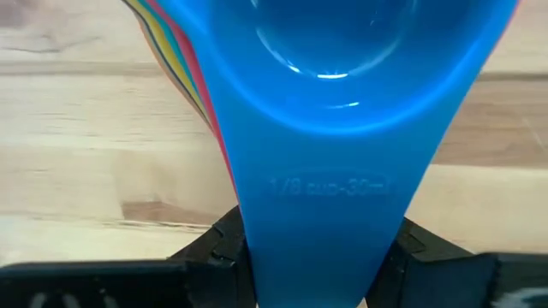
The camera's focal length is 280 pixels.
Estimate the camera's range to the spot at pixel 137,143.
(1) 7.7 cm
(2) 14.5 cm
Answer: (2)
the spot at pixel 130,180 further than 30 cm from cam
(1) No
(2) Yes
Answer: (1)
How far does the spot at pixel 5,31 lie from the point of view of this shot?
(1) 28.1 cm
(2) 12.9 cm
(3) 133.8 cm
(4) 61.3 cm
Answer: (2)
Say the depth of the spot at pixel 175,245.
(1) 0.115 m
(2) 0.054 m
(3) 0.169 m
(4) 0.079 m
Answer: (3)
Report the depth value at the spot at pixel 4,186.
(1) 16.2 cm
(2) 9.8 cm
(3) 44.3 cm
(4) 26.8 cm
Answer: (1)
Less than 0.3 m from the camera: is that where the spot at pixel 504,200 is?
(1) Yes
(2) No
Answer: (1)
